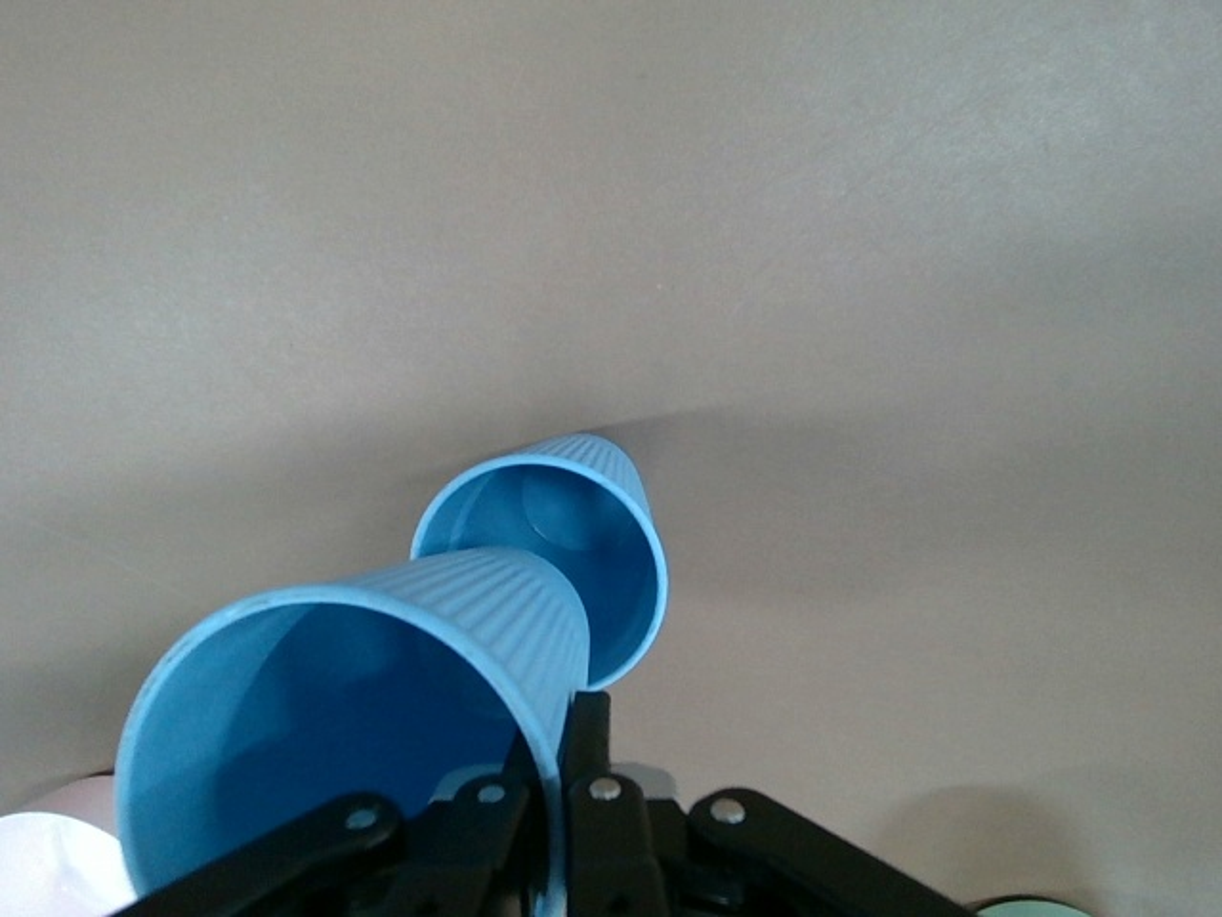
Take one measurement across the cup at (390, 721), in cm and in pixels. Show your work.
True size ≈ 7.8 cm
Endpoints: (129, 718), (562, 724)
Size in the image = √((562 - 129)² + (724 - 718)²) = 433 px
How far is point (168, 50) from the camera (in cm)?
30.7
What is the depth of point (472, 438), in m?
0.34
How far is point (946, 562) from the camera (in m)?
0.33
